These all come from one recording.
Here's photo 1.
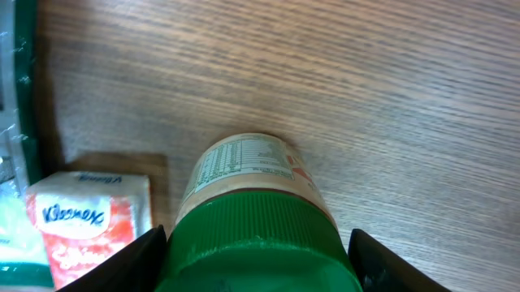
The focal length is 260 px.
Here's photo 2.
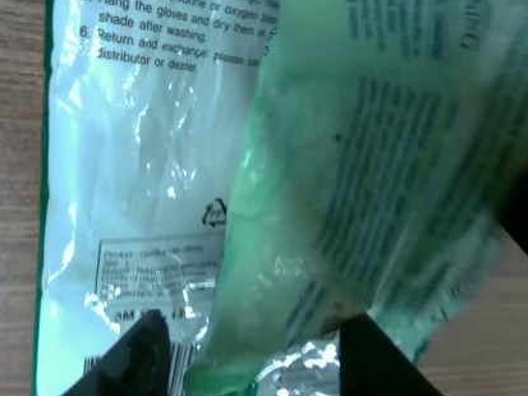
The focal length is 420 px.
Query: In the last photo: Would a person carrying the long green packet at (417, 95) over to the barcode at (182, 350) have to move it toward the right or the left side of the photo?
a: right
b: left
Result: b
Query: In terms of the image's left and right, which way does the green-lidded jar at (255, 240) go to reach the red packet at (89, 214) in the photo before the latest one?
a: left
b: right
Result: a
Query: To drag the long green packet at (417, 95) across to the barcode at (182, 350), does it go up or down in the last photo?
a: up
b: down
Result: b
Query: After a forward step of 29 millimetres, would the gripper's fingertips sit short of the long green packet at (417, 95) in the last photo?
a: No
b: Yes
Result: a
